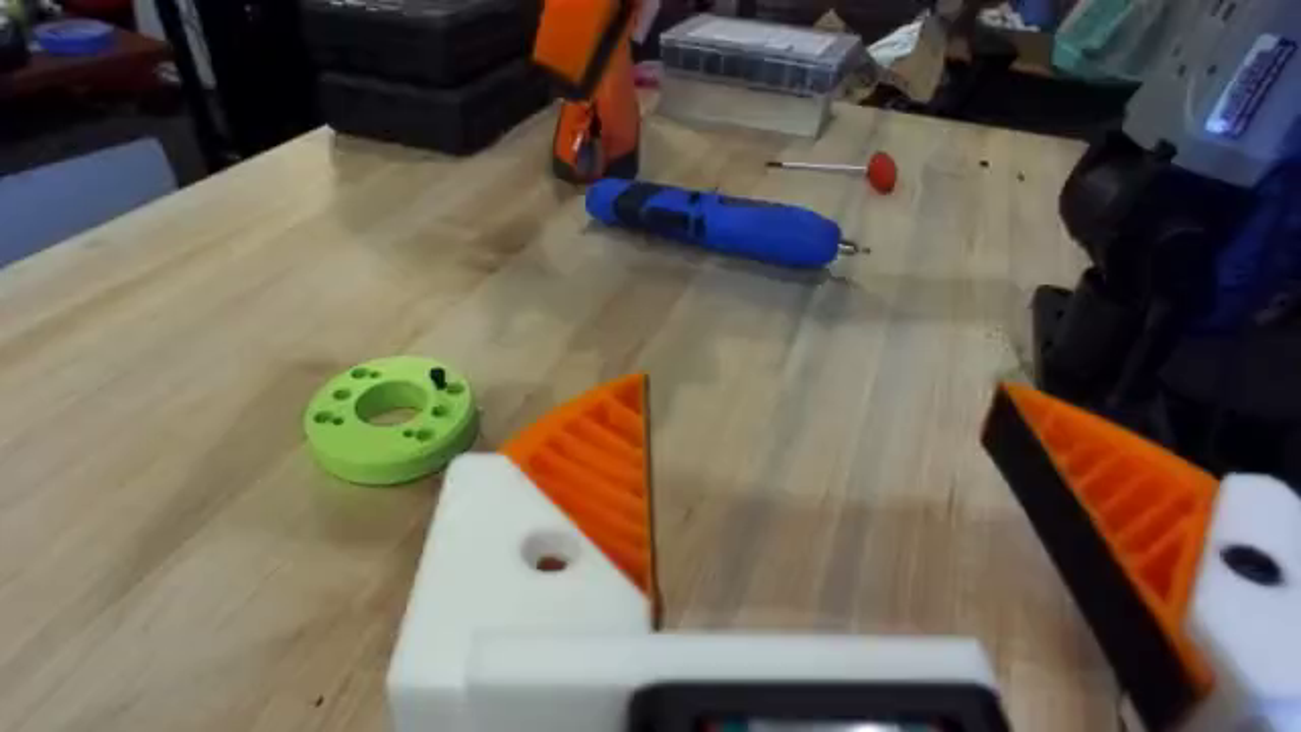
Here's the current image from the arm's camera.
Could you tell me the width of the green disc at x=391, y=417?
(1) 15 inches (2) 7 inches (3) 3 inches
3
